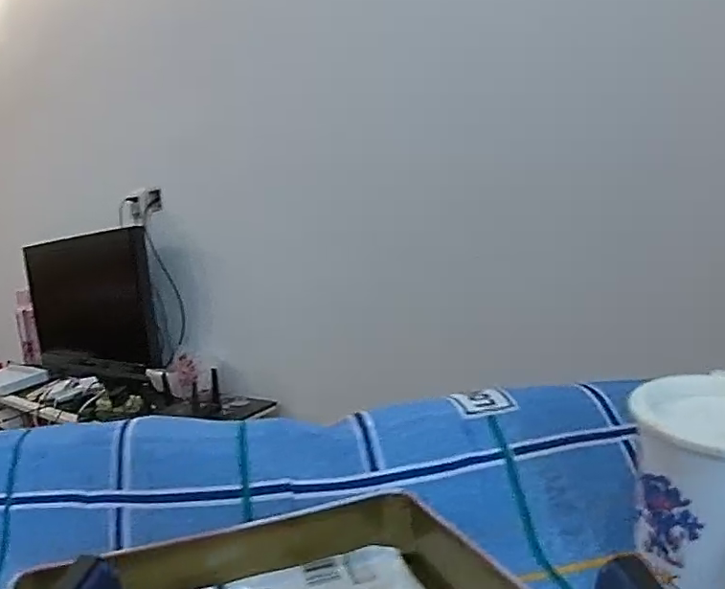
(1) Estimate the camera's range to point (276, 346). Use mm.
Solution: 1597mm
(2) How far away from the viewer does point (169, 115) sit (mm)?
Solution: 1717mm
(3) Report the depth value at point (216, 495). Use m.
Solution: 0.310m
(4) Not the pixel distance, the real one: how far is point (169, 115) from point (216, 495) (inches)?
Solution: 64.8in
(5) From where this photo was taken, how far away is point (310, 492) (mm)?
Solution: 310mm
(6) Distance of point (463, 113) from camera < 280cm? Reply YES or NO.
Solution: YES
